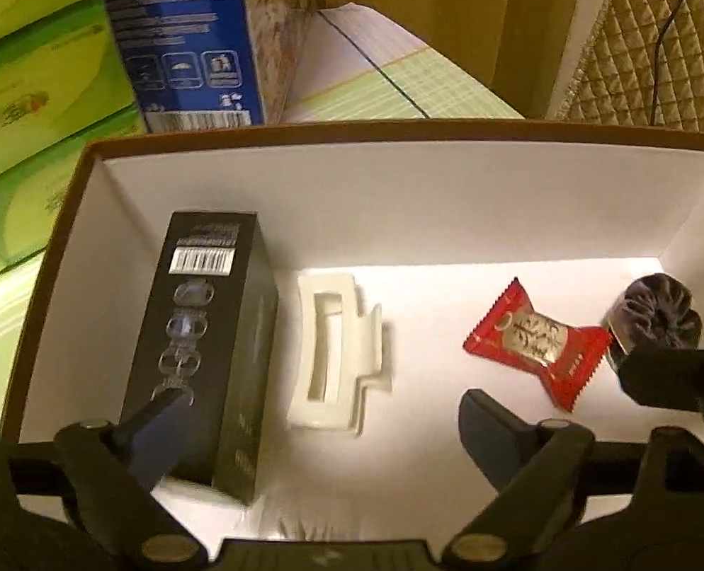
Q1. What is the distance between the camera and the spot at pixel (385,6)?
A1. 52.0 cm

Q2. Order the spot at pixel (207,252) and the spot at pixel (30,308) by distance to the camera: which is closest?
A2. The spot at pixel (30,308)

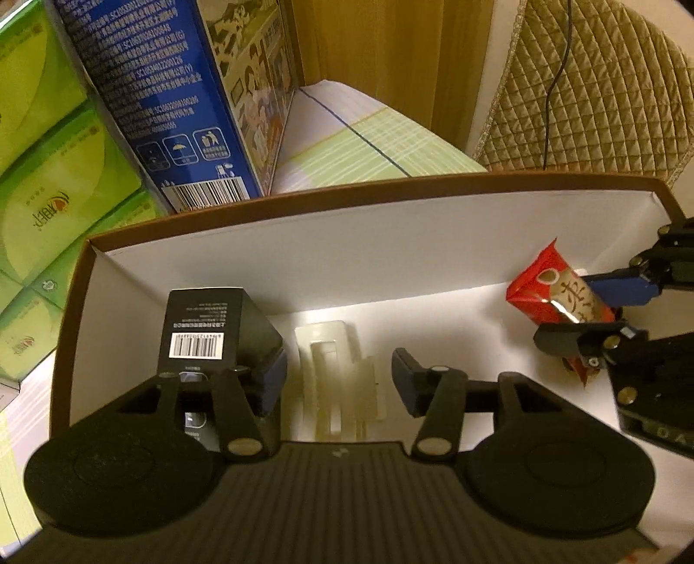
Q3. What is the distance between the camera and the spot at pixel (394,161)?
A3. 29.2 cm

Q4. Order the spot at pixel (167,37) and the spot at pixel (314,519) by distance to the camera: which is closest?
A4. The spot at pixel (314,519)

